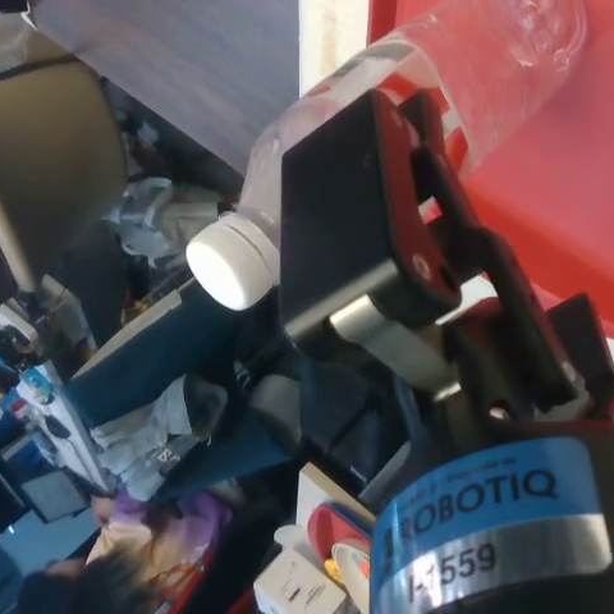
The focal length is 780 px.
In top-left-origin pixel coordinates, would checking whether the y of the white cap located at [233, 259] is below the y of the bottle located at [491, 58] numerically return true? No
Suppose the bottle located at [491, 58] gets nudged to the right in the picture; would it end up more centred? No
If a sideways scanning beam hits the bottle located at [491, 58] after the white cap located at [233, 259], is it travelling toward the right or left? Right
